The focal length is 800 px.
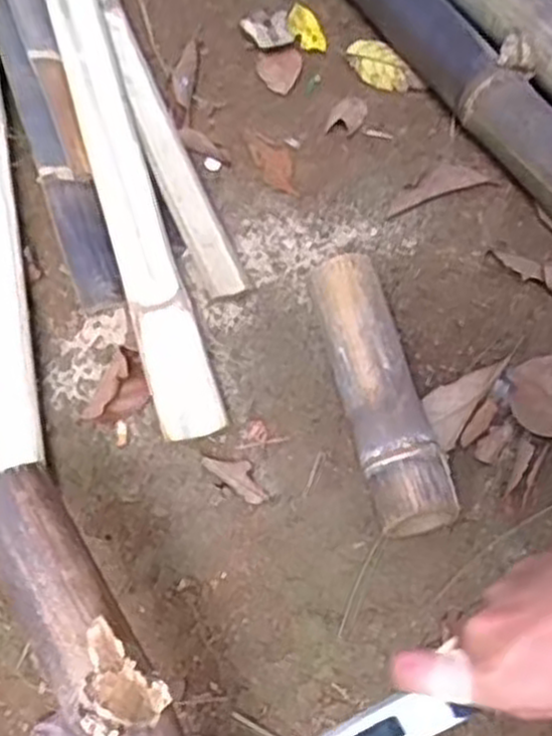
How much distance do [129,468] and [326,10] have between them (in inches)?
22.40

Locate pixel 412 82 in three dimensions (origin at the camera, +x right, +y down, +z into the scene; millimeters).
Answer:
(147, -294, 874)

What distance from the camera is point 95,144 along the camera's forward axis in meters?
0.855

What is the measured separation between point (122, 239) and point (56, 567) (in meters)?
0.410

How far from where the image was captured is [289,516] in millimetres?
683

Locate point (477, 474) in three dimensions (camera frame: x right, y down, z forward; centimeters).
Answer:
(17.7, 9.4, 68.2)

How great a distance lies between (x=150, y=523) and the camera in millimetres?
701

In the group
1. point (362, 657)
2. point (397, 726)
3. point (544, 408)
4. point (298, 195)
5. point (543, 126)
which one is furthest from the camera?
point (298, 195)

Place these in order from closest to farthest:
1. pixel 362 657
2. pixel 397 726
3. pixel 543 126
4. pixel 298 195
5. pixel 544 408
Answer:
pixel 397 726 < pixel 362 657 < pixel 544 408 < pixel 543 126 < pixel 298 195

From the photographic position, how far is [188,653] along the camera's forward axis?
650 millimetres

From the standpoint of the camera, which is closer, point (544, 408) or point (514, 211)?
point (544, 408)

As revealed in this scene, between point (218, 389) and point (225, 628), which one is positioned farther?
point (218, 389)

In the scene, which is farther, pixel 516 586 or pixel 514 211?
pixel 514 211

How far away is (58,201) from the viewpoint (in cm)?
84.1

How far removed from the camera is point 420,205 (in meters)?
0.809

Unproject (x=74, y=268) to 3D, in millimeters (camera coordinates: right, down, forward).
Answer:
(-189, -90, 808)

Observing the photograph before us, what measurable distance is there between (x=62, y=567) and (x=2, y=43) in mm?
650

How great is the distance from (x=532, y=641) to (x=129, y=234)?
59.0cm

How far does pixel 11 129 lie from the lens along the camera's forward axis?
0.876 metres

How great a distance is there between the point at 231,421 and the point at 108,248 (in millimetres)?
215

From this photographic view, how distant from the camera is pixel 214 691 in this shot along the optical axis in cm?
63.2

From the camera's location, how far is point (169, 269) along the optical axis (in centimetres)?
78.8

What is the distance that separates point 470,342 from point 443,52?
286 mm
